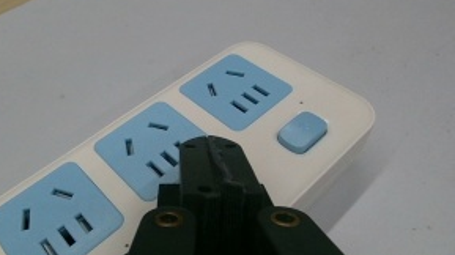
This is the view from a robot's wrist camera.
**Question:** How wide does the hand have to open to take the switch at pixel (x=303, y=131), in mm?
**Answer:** 12 mm, roughly.

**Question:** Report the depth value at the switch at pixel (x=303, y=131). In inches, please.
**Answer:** The switch at pixel (x=303, y=131) sits about 4.8 in away.

